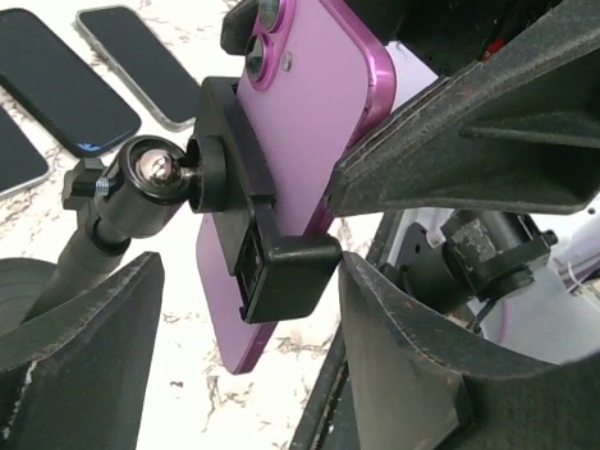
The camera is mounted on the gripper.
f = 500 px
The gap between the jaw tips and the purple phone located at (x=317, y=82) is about 2 in.
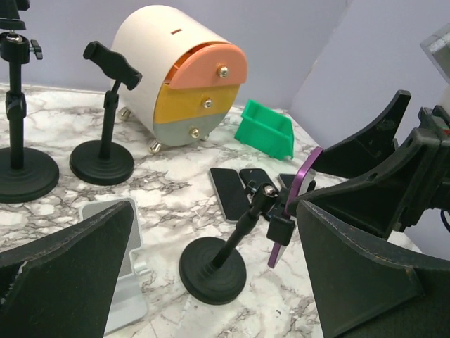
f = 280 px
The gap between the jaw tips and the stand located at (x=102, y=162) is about 16 in.
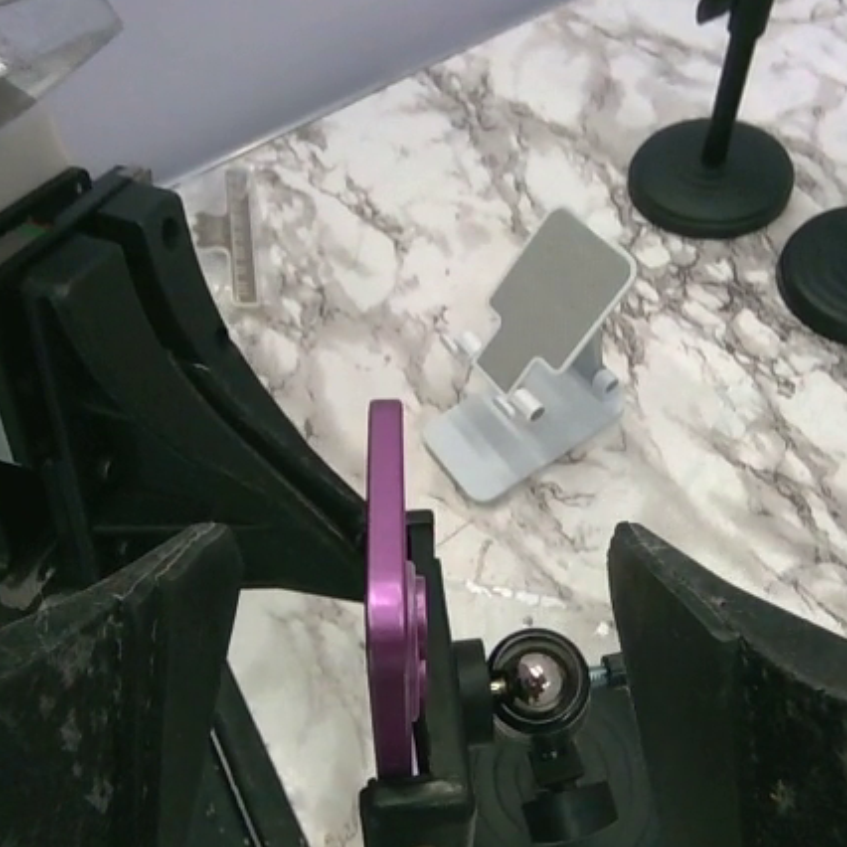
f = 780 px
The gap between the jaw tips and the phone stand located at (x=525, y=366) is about 10 in.
